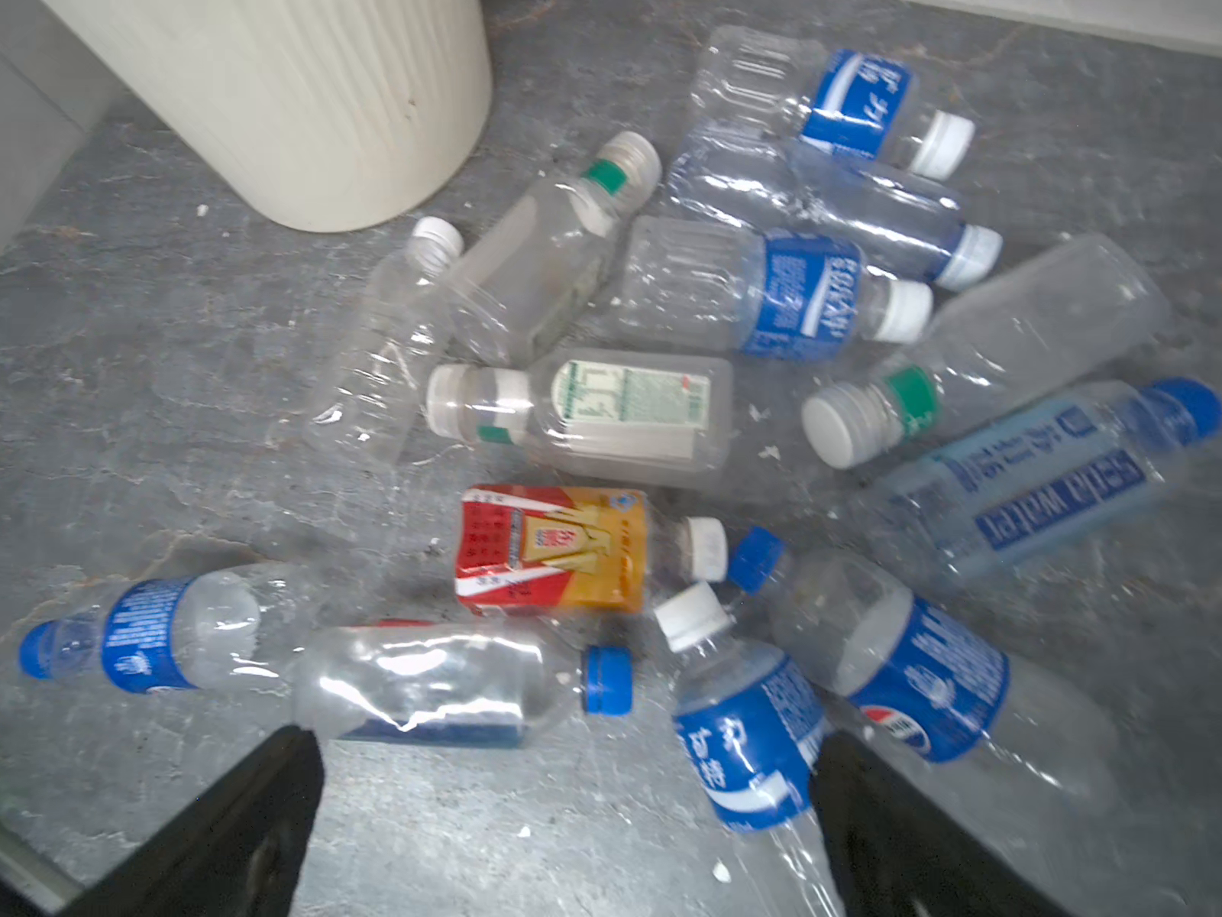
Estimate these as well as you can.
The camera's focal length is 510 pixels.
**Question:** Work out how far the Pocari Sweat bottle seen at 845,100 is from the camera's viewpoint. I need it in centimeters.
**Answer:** 29.2cm

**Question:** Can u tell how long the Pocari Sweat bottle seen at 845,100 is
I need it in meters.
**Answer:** 0.162m

